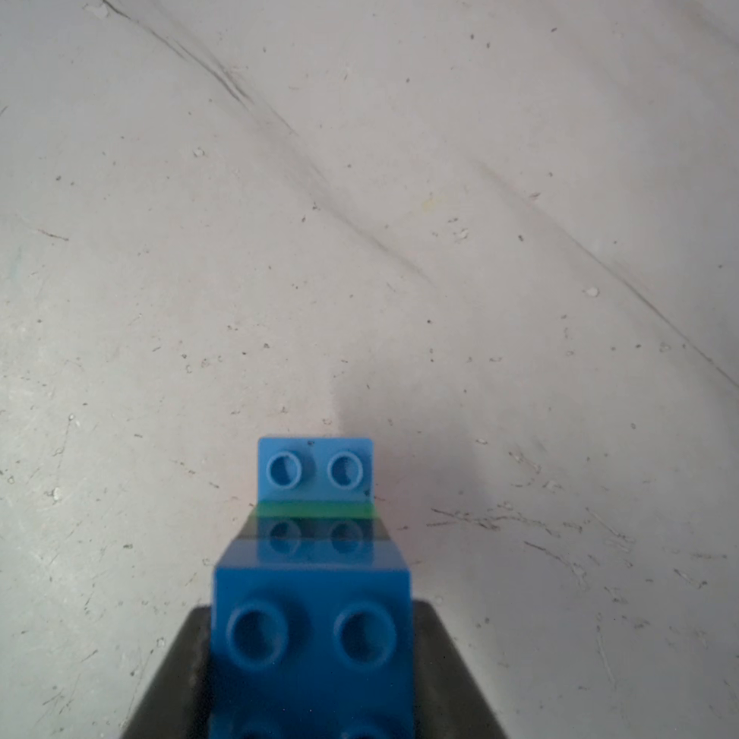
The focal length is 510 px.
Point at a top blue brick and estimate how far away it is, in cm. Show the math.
Pixel: (311, 469)
Edge pixels: (258, 470), (372, 470)
Apparent size = 372 − 258 = 114 px
Actual size ≈ 2.8 cm
Distance from the camera = focal length × actual size / apparent size = 510 × 2.8 / 114 = 12.5 cm
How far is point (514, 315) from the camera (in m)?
0.195
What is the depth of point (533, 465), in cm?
19.0
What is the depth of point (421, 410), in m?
0.193
